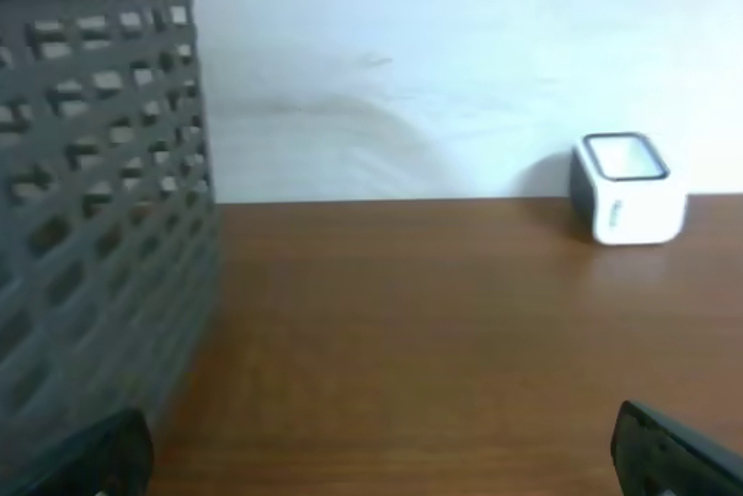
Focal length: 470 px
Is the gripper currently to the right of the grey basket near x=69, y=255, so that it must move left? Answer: yes
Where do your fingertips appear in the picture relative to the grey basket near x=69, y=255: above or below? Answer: The fingertips appear below the grey basket near x=69, y=255 in the picture.
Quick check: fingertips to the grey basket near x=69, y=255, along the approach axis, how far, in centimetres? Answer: 10.6 centimetres or so.
